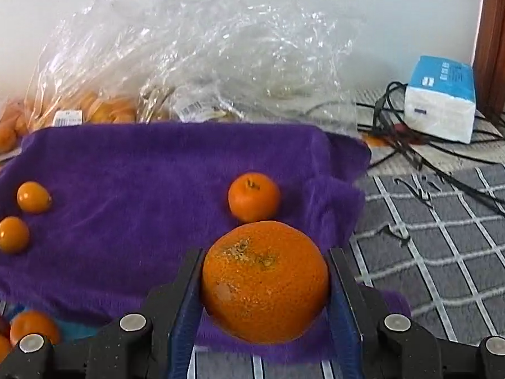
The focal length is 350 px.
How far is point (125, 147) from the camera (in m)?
0.35
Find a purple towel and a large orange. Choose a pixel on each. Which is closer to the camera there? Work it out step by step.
Purple towel: at (138, 193), depth ≈ 31.2 cm
Large orange: at (265, 279), depth ≈ 9.3 cm
Compare the depths: 9.3 < 31.2
Closer: large orange
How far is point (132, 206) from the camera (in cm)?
29.9
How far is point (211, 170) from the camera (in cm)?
33.5
